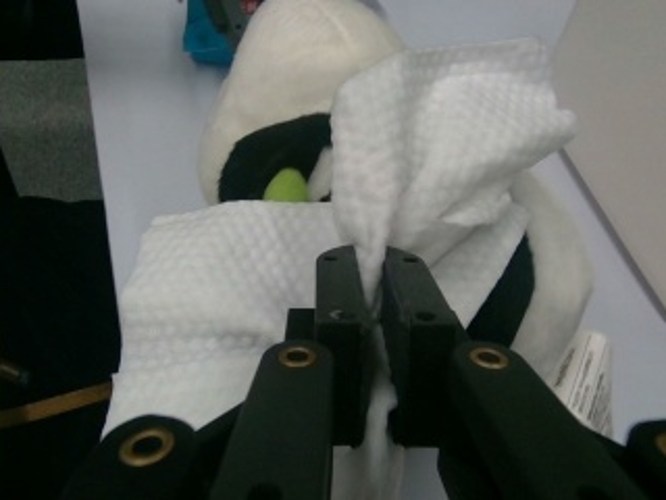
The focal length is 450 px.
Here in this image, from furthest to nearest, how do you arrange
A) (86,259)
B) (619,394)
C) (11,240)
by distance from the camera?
(86,259)
(11,240)
(619,394)

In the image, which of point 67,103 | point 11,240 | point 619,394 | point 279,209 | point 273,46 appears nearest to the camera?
point 279,209

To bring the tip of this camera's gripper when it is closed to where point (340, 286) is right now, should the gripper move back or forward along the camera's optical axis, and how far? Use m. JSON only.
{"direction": "back", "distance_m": 0.023}

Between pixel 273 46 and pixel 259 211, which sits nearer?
pixel 259 211

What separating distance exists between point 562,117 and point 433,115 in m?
0.045

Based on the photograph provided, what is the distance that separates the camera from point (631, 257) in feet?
0.937

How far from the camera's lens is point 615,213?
11.58 inches

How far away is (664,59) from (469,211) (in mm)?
197

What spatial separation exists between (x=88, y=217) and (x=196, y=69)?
6.54 inches

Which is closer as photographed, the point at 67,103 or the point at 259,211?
the point at 259,211

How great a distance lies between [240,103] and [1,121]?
147.9cm

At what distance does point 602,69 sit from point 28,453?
445mm

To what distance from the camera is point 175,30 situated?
1.360ft

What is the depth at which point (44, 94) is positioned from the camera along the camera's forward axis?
1.372 m

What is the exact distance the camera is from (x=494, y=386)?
63 millimetres

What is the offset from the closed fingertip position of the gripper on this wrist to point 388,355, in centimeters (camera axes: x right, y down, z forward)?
(0.5, 1.4, -2.3)

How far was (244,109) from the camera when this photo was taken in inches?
7.66

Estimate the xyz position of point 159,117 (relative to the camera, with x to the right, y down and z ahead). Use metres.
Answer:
(-0.135, -0.102, 0.345)

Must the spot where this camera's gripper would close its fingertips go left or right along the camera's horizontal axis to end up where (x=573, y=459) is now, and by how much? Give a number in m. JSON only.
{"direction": "right", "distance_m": 0.021}

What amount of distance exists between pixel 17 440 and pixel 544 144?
1.137 feet

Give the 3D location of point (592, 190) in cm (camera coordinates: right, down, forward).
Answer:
(17.8, -4.1, 31.4)

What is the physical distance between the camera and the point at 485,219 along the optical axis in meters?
0.134

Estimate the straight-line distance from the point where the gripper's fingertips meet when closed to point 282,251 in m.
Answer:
0.035

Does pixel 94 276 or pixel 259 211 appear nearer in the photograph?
pixel 259 211

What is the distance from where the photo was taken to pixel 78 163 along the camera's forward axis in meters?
1.223

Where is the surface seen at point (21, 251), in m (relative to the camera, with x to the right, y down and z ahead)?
(-0.238, 0.001, 0.336)

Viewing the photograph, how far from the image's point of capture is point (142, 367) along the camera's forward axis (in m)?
0.123
